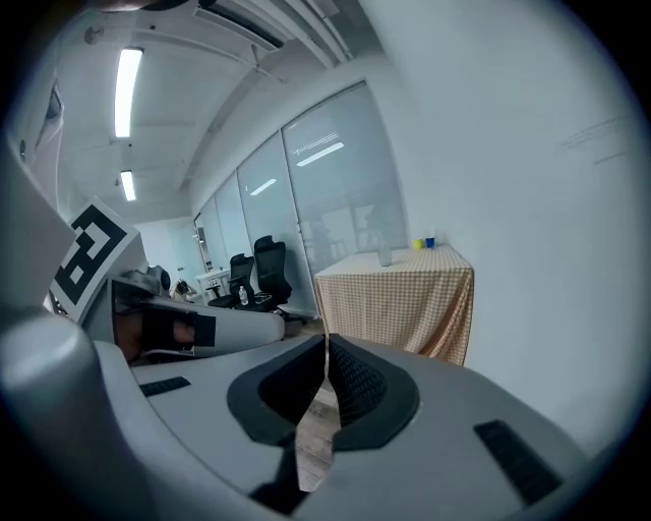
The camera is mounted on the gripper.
Is it the spot at (x=235, y=293) or the spot at (x=346, y=321) that's closer to the camera?
the spot at (x=346, y=321)

How much distance separates the camera from the spot at (x=460, y=226)?
0.80 meters

Say the depth of the spot at (x=203, y=347).
0.08 meters

